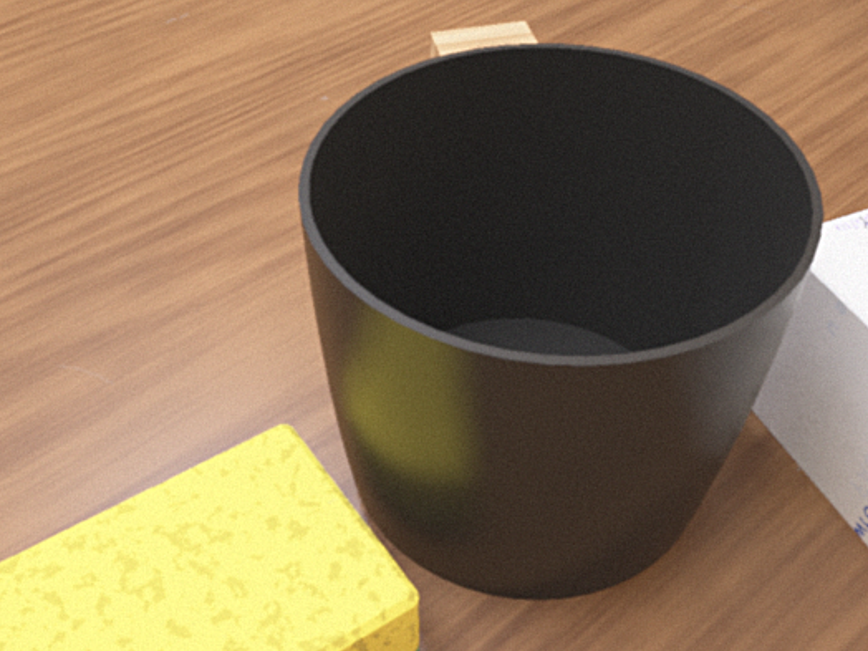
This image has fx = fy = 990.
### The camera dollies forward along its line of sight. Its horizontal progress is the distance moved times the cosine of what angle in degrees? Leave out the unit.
45

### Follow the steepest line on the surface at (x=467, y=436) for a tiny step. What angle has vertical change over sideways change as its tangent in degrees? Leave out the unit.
89

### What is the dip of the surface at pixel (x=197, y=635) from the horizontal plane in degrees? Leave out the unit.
0

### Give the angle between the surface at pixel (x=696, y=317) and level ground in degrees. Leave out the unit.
85

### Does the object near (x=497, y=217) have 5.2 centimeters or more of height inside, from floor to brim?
Yes

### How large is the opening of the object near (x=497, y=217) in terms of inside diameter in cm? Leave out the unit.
11.5

